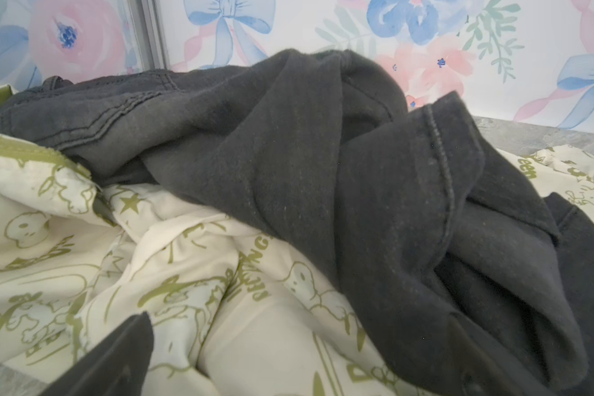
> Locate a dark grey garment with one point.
column 337, row 184
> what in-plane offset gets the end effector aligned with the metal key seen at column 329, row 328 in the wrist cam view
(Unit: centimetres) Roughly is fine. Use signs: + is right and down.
no metal key visible
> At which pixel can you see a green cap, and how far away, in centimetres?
can't see any green cap
